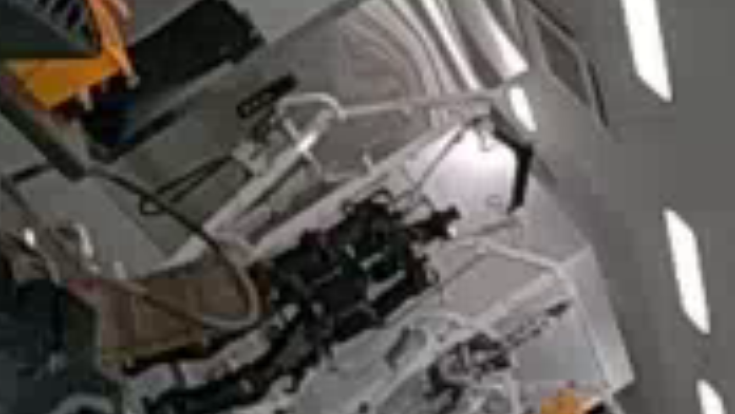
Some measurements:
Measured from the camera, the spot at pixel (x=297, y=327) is 3.43 meters away.
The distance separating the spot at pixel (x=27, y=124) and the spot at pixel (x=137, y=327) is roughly 0.71 meters.
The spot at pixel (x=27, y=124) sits 1.52 meters from the camera.
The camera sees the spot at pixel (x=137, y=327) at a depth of 2.11 meters.
